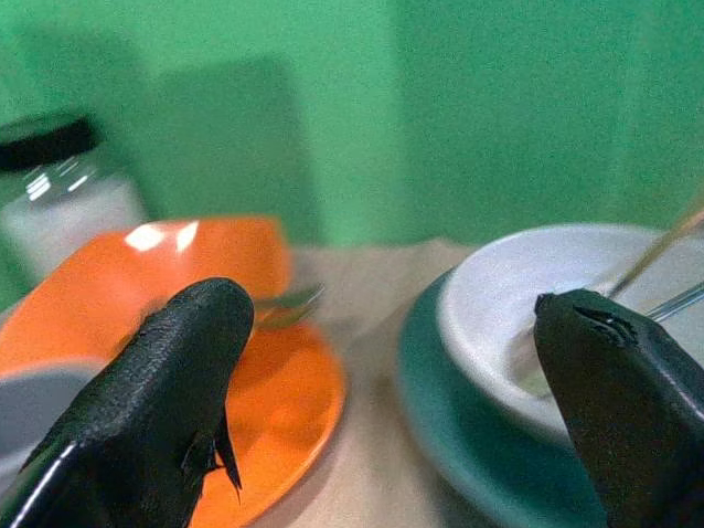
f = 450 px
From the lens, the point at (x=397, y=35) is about 32.6 cm away.
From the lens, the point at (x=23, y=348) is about 27.7 cm away.
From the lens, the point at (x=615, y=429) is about 7.2 cm away.
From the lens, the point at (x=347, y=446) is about 24.7 cm away.
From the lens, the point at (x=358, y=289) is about 36.9 cm away.
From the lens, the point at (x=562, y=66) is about 31.5 cm away.
